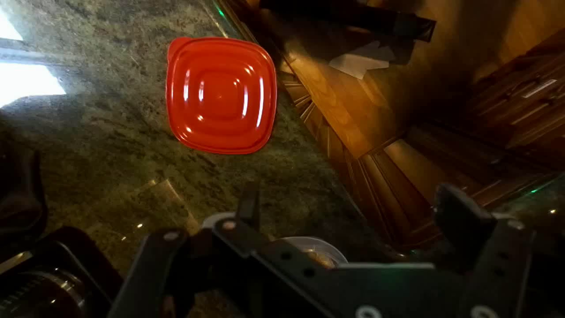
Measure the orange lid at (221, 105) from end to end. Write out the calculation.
Physical size ≈ 16.5 cm
Endpoints: (221, 37), (221, 154)
Size in the image = 154 − 37 = 117 px
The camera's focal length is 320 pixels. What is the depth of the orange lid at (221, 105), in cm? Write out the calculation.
Distance from the camera = focal length × physical size / size in the image = 320 × 16.5 / 117 = 45.1 cm
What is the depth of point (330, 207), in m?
0.49
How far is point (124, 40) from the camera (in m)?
0.47
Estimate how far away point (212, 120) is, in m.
0.48
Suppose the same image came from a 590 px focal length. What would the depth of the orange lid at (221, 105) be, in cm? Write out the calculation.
Distance from the camera = focal length × physical size / size in the image = 590 × 16.5 / 117 = 83.2 cm
